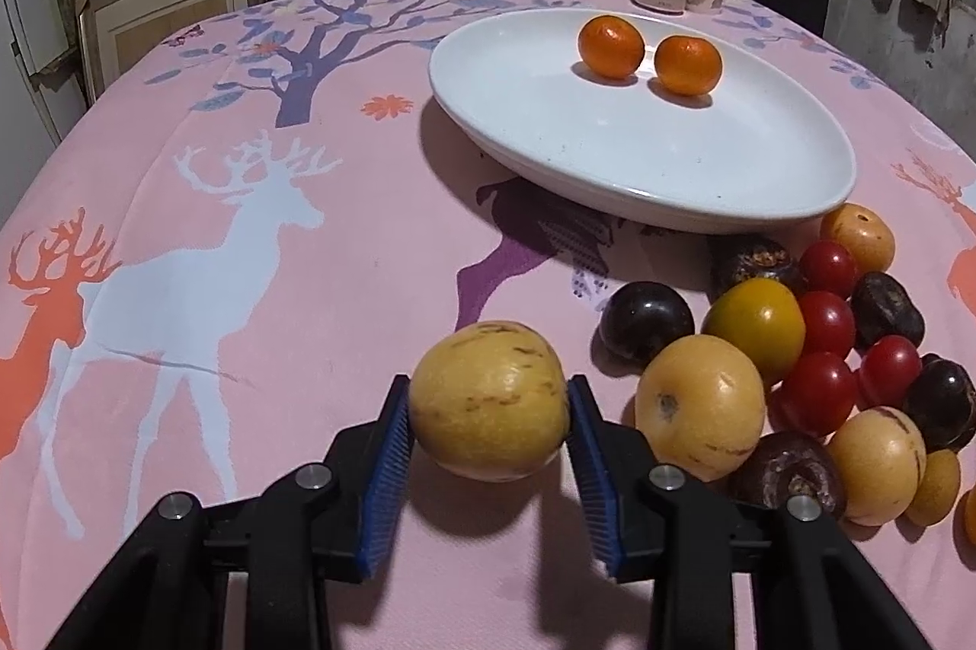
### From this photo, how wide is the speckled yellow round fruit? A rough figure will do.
About 0.03 metres.

